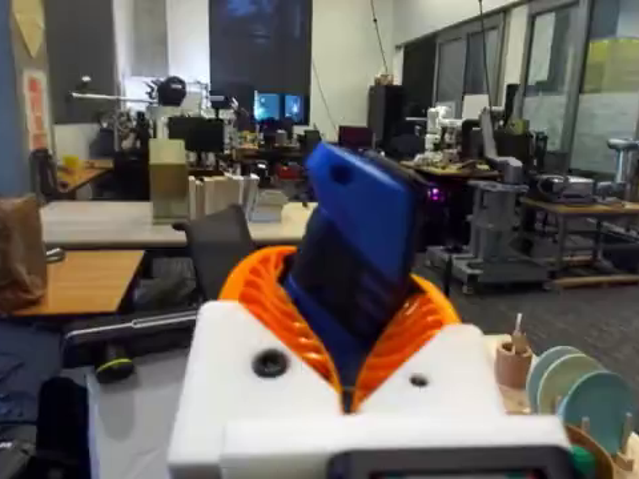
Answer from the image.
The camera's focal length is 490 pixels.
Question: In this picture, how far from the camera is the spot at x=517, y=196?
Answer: Approx. 14.0ft

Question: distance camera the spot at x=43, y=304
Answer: Approx. 4.4ft

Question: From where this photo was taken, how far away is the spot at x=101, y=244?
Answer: Approx. 6.6ft

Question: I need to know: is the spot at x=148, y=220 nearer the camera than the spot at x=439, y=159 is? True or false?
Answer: True

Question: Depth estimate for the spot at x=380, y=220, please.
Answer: Approx. 0.5ft

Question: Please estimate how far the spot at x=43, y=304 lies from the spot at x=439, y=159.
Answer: Approx. 14.7ft

